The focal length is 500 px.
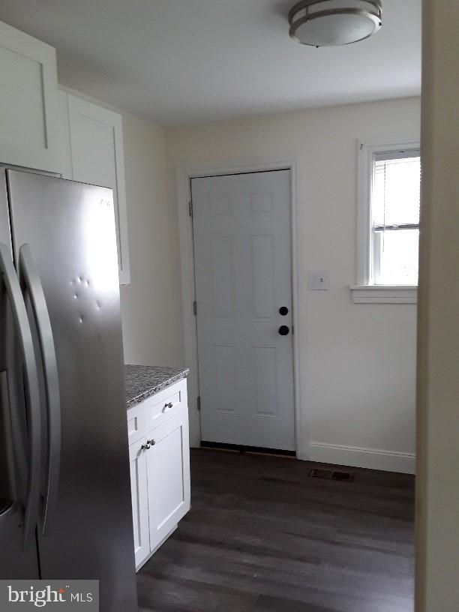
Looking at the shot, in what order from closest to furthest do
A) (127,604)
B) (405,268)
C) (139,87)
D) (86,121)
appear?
(127,604) < (86,121) < (139,87) < (405,268)

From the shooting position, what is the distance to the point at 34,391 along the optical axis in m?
1.27

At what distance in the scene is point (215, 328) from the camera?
380cm

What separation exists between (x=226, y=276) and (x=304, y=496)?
5.24 feet

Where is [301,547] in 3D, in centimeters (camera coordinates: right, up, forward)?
(37, -123, 256)

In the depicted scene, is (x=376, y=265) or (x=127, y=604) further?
(x=376, y=265)

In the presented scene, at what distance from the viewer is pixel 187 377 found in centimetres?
388

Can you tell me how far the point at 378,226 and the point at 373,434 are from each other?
1417mm

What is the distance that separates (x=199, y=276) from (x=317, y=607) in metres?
2.32

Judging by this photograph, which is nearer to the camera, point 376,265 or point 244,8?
point 244,8

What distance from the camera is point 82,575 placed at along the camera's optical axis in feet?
5.26

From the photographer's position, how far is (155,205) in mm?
3615

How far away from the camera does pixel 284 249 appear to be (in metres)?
3.54

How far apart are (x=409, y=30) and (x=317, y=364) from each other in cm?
214

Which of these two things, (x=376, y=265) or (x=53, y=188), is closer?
(x=53, y=188)

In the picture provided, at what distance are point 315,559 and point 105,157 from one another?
2.20 metres

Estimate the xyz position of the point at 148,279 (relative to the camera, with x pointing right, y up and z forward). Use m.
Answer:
(-0.57, 0.19, 3.51)

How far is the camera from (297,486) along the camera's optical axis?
324cm

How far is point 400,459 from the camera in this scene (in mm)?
3389

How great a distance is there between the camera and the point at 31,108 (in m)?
1.84

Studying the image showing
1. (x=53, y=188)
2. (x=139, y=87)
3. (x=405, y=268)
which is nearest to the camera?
(x=53, y=188)

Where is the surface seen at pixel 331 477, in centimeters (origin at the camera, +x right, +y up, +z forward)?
(68, -114, 336)

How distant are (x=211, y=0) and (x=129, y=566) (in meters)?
2.09
